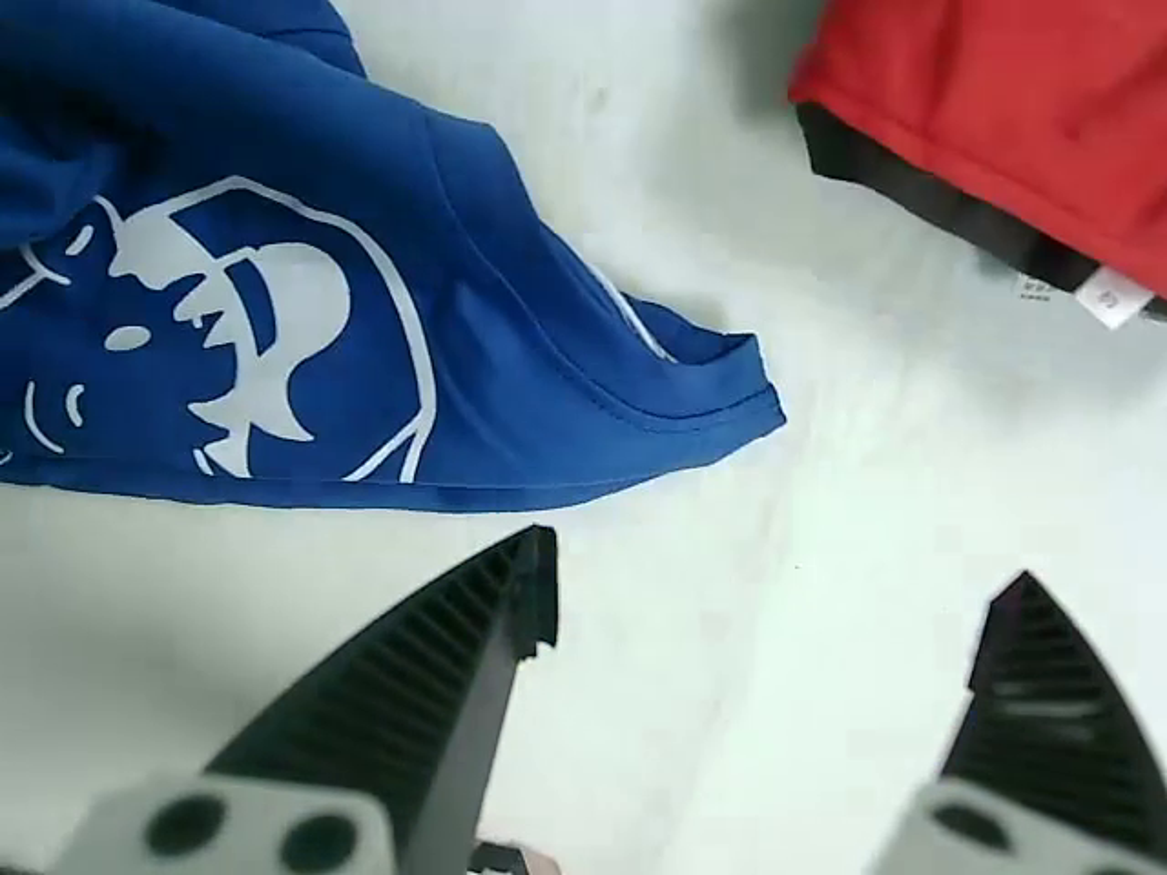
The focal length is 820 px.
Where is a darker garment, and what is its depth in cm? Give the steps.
Position in the image: (912, 192)
Endpoints: (803, 131), (1079, 287)
Size in pixels = sqrt((1079 - 803)^2 + (287 - 131)^2) = 317 px
Physical size ≈ 8.0 cm
Depth = focal length * physical size / size in pixels = 820 * 8.0 / 317 = 20.7 cm
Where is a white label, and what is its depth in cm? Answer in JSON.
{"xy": [1104, 294], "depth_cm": 20.3}
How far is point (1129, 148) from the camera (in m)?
0.181
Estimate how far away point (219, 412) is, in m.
0.226
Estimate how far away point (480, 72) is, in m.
0.228
